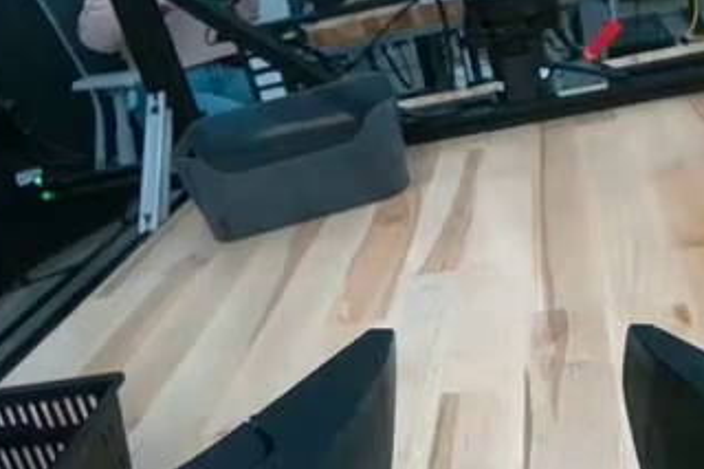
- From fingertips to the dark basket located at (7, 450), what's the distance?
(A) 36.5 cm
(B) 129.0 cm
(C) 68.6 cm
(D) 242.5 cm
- (A) 36.5 cm
